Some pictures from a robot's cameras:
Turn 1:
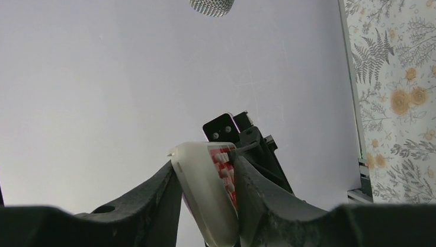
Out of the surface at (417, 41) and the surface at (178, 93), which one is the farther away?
surface at (178, 93)
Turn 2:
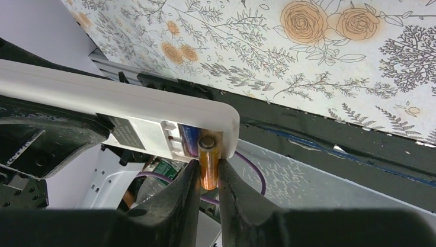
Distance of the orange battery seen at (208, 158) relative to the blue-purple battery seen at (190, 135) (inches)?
0.6
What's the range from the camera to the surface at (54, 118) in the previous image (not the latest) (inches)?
25.2
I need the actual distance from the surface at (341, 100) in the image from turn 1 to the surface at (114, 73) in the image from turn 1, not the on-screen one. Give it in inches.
23.5
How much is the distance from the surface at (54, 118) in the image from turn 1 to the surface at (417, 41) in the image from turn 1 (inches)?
30.6
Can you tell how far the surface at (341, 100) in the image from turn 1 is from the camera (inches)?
27.2
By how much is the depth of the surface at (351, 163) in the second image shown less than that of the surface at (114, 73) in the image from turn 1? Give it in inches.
13.0
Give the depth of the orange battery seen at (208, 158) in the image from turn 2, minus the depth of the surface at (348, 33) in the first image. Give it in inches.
-18.6
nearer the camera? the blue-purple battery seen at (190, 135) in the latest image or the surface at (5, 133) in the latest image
blue-purple battery seen at (190, 135) in the latest image
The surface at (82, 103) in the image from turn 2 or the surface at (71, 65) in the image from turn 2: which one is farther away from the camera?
surface at (71, 65) in the image from turn 2
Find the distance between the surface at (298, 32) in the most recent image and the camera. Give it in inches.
8.8
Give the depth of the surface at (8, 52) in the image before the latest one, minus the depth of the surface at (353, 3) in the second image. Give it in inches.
17.7
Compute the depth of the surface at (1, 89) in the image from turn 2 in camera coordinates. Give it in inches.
4.8
